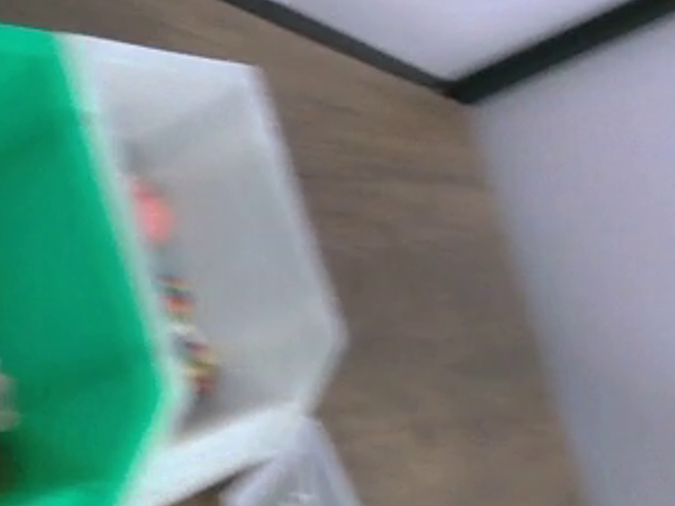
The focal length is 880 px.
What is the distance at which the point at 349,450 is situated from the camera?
534 millimetres

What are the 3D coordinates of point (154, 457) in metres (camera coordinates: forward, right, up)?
(0.336, -0.068, -0.076)

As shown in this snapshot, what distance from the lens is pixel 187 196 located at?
1.462 feet

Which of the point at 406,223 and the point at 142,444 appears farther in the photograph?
the point at 406,223

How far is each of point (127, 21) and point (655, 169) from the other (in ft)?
1.78

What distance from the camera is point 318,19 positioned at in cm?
70.2

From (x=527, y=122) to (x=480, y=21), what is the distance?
0.15 m

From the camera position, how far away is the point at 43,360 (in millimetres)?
333

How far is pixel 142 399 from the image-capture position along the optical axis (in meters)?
0.31

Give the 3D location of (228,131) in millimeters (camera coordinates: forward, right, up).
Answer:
(433, -53, 60)

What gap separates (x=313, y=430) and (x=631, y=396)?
0.46 m

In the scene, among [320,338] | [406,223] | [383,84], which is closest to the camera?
[320,338]

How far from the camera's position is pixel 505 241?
2.790 ft

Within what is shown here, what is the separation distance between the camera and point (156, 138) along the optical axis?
1.464 feet

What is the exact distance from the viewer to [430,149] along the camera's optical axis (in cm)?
78.2

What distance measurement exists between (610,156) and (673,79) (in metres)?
0.09

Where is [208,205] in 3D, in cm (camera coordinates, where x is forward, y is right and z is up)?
(44.0, -6.4, 2.4)

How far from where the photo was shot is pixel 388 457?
1.849 ft

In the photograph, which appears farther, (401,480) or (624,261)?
(624,261)

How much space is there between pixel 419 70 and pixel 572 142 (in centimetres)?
17.3

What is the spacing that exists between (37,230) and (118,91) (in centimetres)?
8.6

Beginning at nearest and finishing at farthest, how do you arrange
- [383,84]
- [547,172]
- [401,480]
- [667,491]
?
[401,480], [383,84], [667,491], [547,172]

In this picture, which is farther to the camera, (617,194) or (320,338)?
(617,194)
